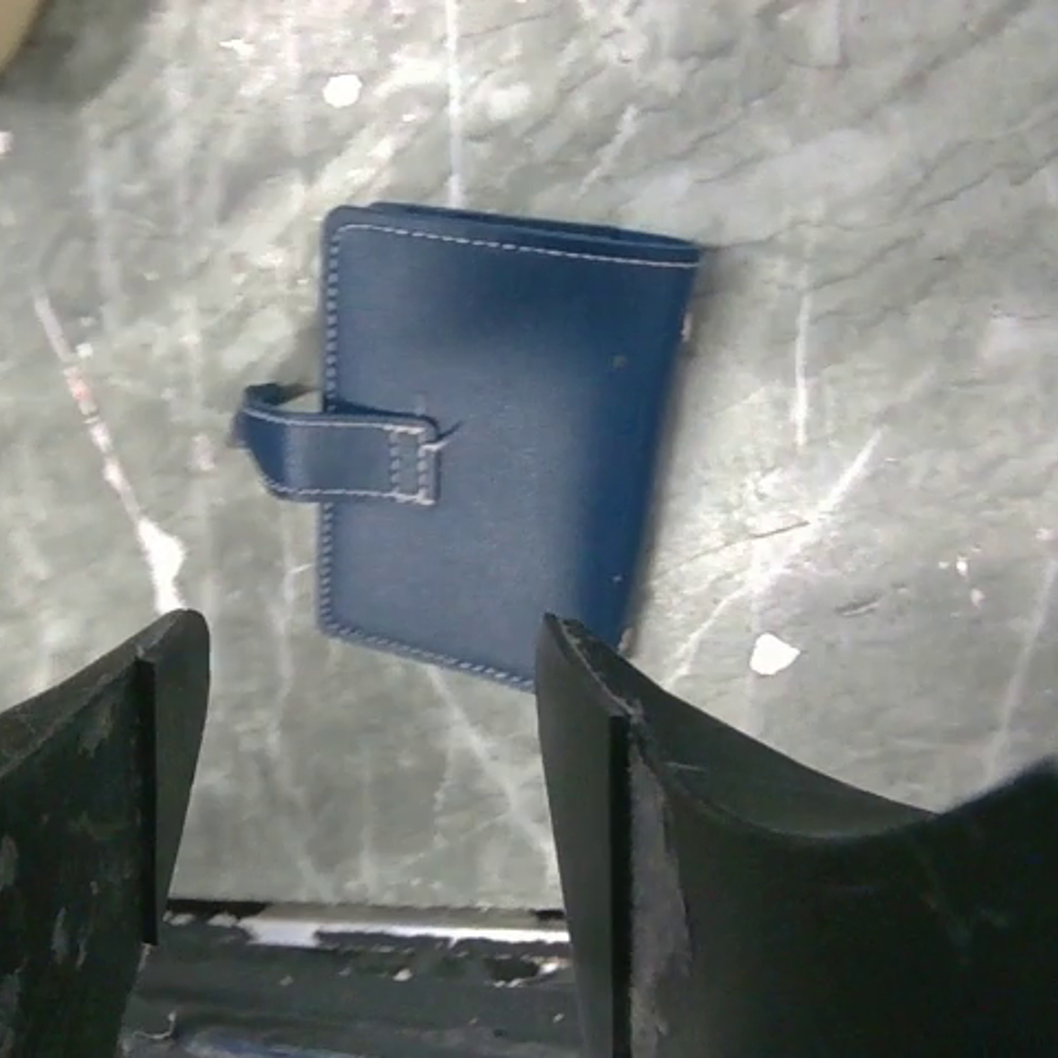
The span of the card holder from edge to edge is 9.9cm.
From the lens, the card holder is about 20.9cm away.
